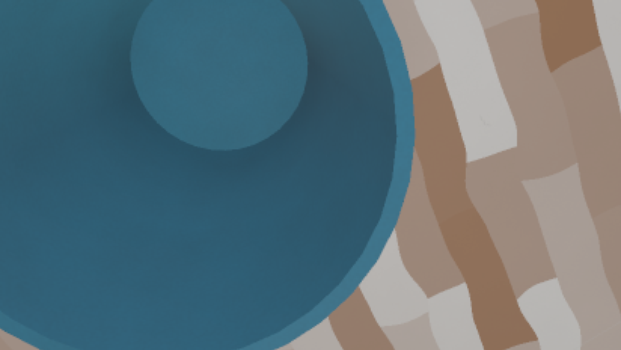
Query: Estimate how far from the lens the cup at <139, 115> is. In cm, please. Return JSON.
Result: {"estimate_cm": 17.8}
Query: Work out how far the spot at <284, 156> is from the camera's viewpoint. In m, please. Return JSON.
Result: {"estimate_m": 0.166}
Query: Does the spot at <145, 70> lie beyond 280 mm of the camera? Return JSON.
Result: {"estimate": false}
